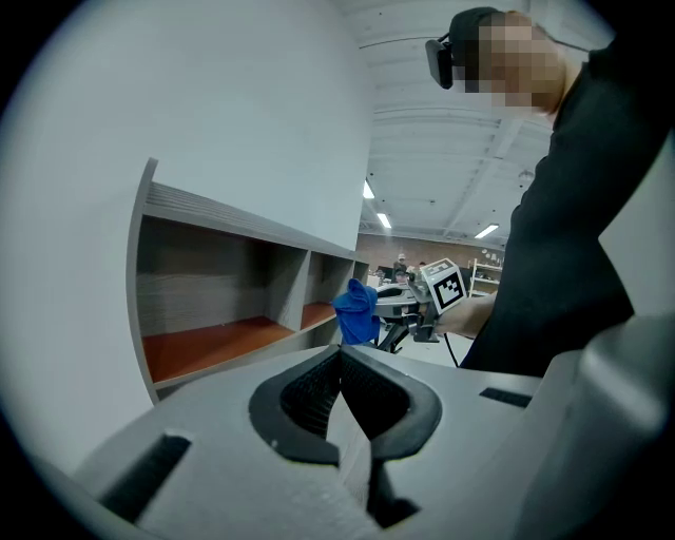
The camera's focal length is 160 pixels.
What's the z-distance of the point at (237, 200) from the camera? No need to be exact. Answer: 32 cm
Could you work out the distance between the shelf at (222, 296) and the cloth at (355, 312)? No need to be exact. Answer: 30 cm
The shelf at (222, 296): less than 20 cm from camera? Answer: nope
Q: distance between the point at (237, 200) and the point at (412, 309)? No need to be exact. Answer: 44 cm
